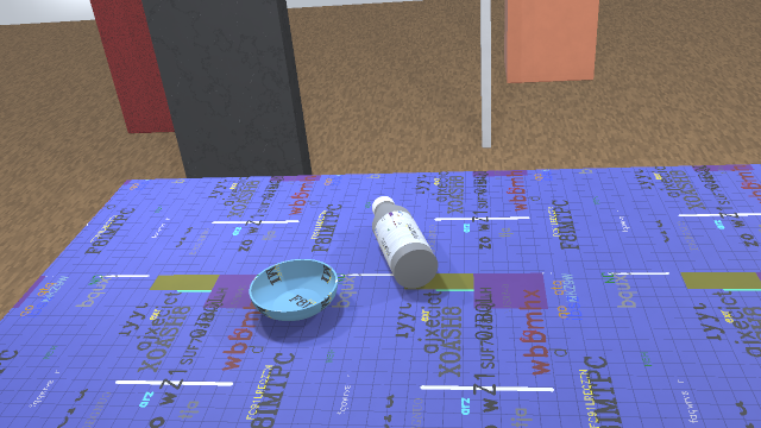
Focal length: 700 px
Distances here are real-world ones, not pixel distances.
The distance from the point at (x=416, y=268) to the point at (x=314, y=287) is 12.1 centimeters.
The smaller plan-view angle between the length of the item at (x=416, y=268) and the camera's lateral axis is 76 deg.
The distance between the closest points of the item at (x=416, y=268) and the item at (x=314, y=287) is 6.1 centimeters.
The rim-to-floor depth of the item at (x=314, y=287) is 2.6 centimeters.
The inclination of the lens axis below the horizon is 30 deg.
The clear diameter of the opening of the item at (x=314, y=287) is 9.3 centimeters.
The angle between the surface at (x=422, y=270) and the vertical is 0 deg.
